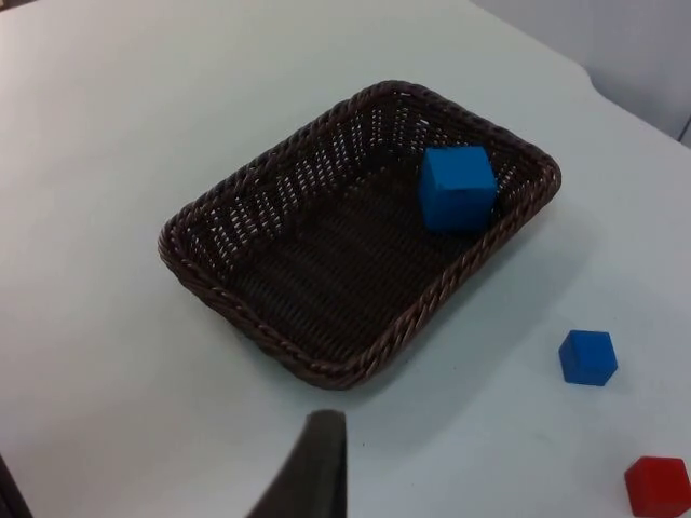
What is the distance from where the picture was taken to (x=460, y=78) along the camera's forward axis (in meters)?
0.73

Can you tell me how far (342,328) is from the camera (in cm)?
49.6

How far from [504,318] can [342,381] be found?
0.585 feet

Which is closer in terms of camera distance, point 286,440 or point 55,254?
point 286,440

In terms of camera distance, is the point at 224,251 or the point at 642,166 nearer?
the point at 224,251

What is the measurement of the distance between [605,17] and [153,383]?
598 millimetres

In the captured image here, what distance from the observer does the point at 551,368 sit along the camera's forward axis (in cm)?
49.8

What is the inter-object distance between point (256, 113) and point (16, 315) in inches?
12.07

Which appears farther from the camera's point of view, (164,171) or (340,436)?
(164,171)

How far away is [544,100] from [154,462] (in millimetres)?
541

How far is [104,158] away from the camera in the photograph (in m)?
0.62

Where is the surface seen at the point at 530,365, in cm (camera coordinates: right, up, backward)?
(14.1, -6.6, -49.8)

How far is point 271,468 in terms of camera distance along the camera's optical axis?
1.427 feet

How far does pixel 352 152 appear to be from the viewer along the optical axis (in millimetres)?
592

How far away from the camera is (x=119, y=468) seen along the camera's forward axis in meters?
0.43

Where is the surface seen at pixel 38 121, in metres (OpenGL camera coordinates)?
(-0.298, 0.153, -0.647)

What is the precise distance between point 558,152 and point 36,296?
0.50 meters

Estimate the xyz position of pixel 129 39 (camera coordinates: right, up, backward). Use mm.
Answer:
(-242, 269, -748)

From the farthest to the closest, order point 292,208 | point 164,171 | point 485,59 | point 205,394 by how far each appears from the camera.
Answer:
1. point 485,59
2. point 164,171
3. point 292,208
4. point 205,394

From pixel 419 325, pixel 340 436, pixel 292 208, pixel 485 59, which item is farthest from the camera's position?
pixel 485 59

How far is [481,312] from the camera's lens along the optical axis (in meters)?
0.53

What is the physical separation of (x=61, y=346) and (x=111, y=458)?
0.333 ft

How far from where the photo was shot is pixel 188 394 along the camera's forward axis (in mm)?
466
